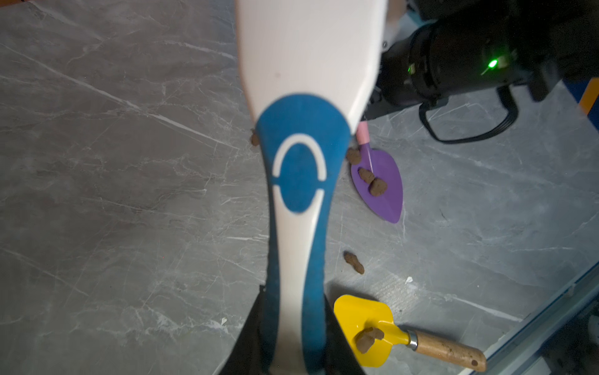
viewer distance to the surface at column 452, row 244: 31 centimetres
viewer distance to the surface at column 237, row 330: 25 centimetres
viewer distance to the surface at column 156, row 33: 32 centimetres
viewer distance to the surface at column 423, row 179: 32 centimetres
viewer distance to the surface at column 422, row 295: 29 centimetres
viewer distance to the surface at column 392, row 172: 32 centimetres
